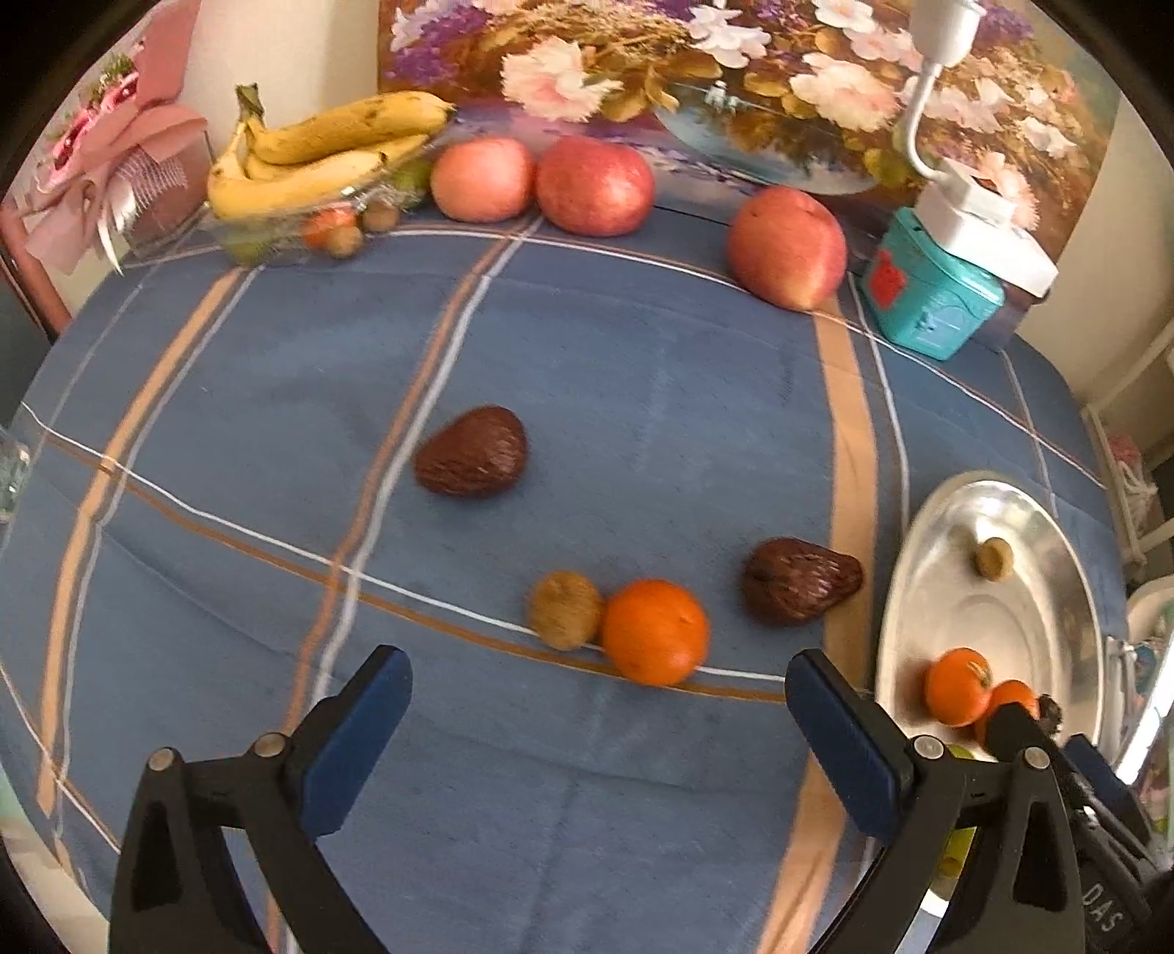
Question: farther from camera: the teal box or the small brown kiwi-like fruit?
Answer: That's the teal box.

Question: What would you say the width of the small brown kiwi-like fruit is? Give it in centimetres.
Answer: That'd be about 2.5 cm.

